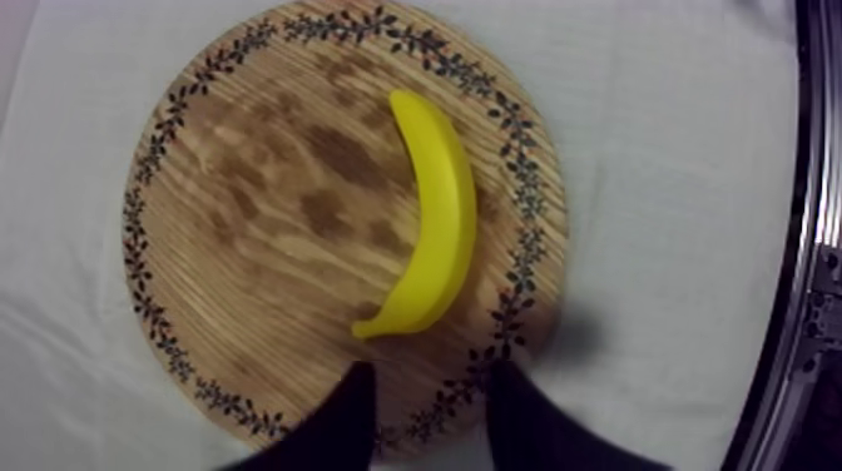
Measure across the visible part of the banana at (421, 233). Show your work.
Actual size ≈ 13.8 cm
Opposite edges: (406, 332), (441, 112)
Apparent size = √((441 - 406)² + (332 - 112)²) = 223 px
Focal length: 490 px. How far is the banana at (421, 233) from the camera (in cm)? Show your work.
Distance = focal length × actual size / apparent size = 490 × 13.8 / 223 = 30.3 cm
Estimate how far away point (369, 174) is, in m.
0.321
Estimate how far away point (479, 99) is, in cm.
29.9
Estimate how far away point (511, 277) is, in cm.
29.7
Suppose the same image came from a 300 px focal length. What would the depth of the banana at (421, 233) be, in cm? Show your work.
Distance = focal length × actual size / apparent size = 300 × 13.8 / 223 = 18.6 cm
